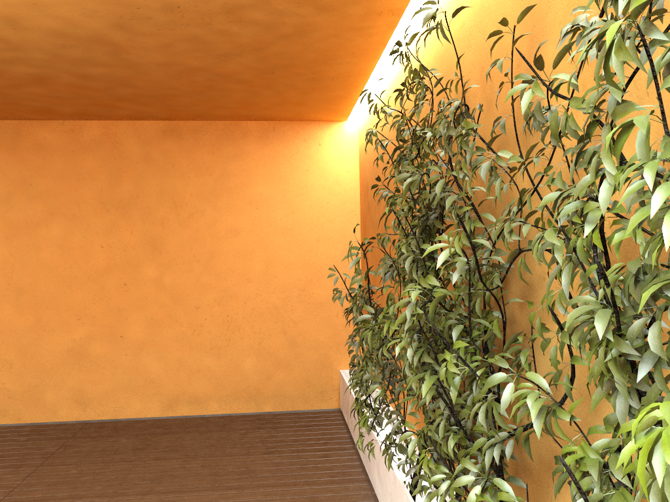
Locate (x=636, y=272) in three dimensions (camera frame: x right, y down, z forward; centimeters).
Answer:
(48, 3, 93)

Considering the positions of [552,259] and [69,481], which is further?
[69,481]

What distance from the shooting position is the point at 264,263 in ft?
19.6

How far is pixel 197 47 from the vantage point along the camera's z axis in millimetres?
3819

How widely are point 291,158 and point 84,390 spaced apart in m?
3.13

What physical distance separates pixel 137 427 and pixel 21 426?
115 centimetres

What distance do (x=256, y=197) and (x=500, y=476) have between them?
452cm

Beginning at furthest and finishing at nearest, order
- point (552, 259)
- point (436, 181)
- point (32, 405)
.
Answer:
1. point (32, 405)
2. point (436, 181)
3. point (552, 259)

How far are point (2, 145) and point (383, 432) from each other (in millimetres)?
4579

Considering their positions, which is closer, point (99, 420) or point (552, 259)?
point (552, 259)

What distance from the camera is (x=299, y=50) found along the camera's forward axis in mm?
3910

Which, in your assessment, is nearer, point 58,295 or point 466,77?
point 466,77

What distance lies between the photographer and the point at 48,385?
5759 mm

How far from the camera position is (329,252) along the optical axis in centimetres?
605

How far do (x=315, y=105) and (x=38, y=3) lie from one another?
106 inches

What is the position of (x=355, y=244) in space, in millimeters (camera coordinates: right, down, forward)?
(216, -72, 6074)

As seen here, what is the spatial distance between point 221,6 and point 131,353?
3.84 meters

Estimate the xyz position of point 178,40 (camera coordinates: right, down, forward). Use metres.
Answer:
(-1.00, -1.34, 3.70)

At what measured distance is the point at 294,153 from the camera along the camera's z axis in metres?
6.01

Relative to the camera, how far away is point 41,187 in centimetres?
576

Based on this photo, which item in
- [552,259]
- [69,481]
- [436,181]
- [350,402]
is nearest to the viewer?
[552,259]

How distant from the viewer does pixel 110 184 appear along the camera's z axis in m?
5.83

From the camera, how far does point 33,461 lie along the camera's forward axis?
4614mm
